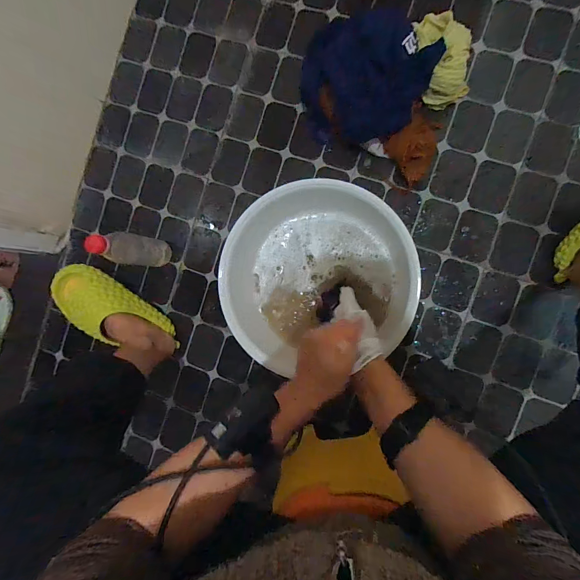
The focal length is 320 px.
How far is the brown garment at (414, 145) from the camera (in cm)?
59.9
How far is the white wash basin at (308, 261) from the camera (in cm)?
59.9
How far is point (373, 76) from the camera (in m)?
0.569
